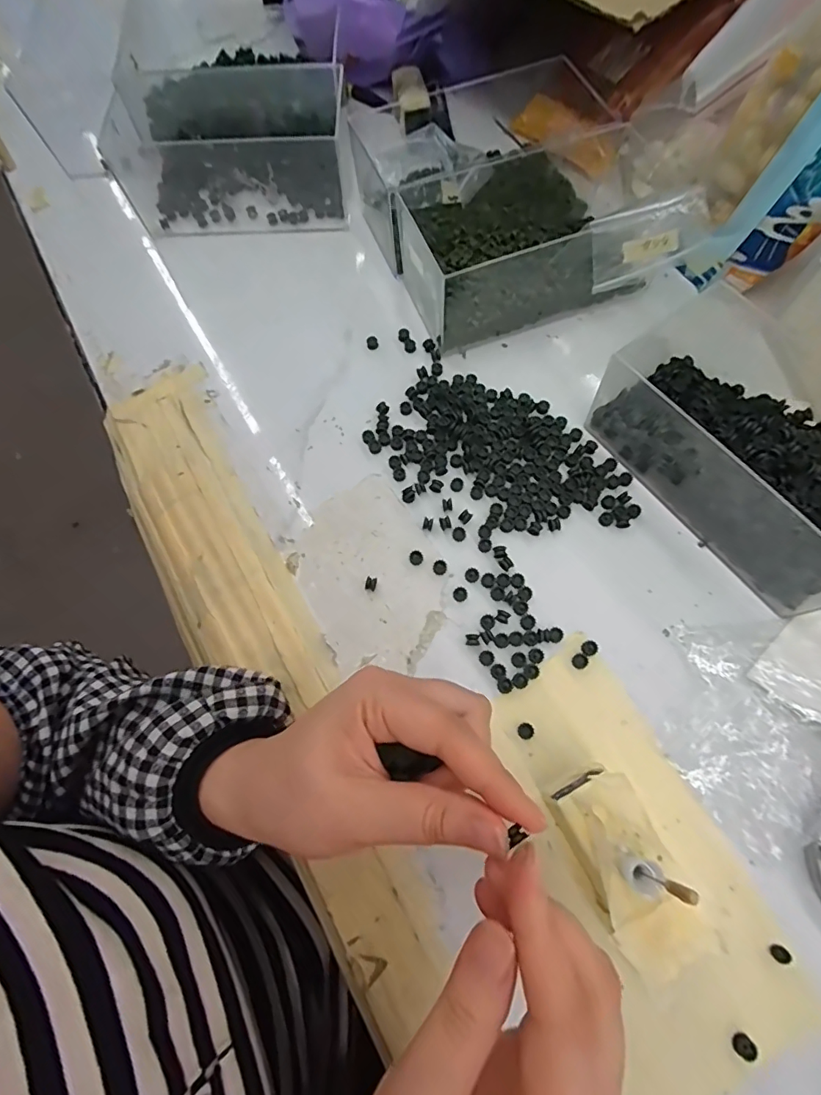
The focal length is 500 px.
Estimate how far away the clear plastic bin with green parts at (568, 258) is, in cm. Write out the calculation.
Endpoints: (405, 289), (699, 192)
Actual span ≈ 23.1 cm
Apparent span = sqrt((699 - 405)^2 + (289 - 192)^2) = 310 px
Depth = focal length * actual span / apparent span = 500 * 23.1 / 310 = 37.3 cm
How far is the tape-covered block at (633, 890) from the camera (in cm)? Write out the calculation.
Endpoints: (584, 772), (683, 970)
Actual span ≈ 10.5 cm
Apparent span = sqrt((683 - 584)^2 + (970 - 772)^2) = 221 px
Depth = focal length * actual span / apparent span = 500 * 10.5 / 221 = 23.8 cm
